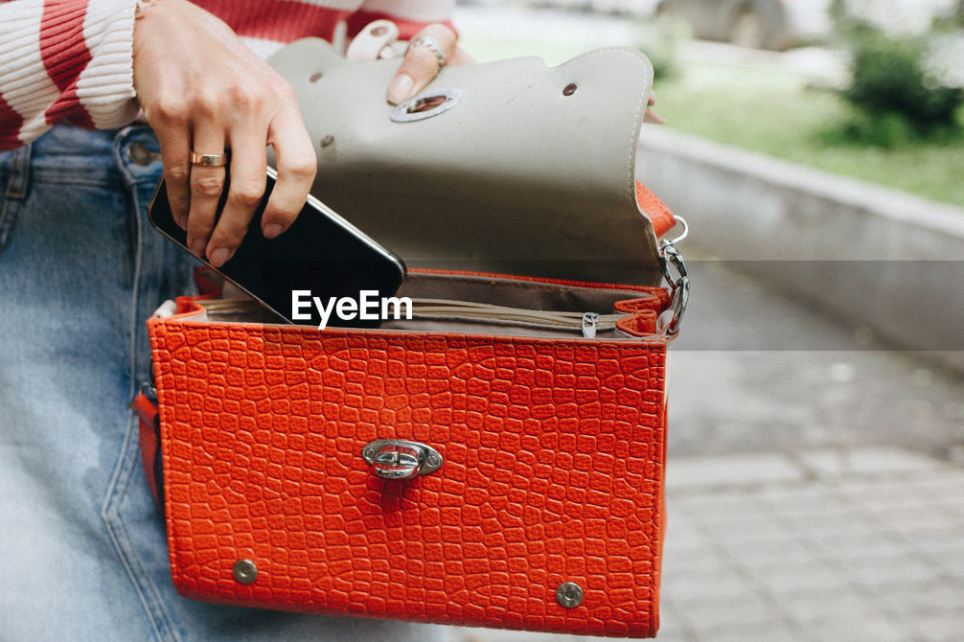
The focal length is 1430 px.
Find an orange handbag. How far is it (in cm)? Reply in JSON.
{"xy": [445, 390], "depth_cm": 66.1}
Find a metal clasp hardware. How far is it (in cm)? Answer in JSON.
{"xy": [674, 284], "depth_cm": 67.5}
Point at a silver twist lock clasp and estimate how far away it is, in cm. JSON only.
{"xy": [401, 457], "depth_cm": 66.6}
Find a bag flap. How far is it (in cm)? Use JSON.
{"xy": [486, 161], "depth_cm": 66.4}
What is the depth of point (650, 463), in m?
0.659
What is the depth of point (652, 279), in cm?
67.4
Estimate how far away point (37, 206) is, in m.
0.762
